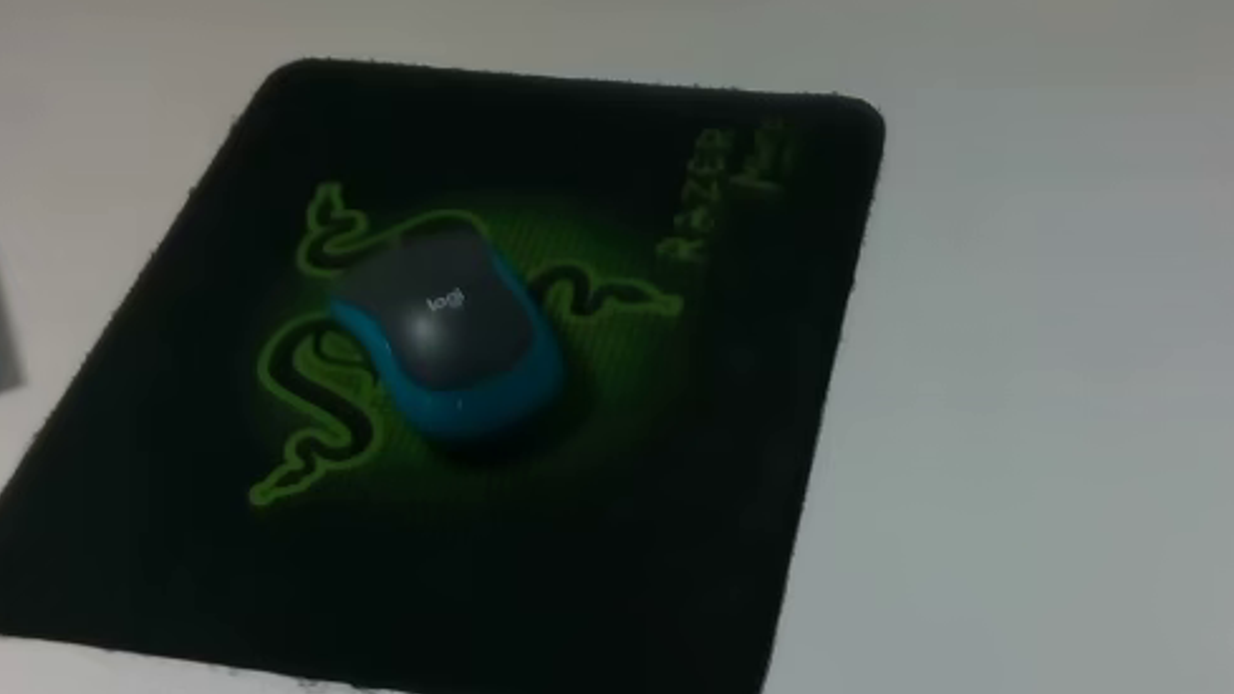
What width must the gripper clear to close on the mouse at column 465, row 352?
Approx. 5.3 centimeters

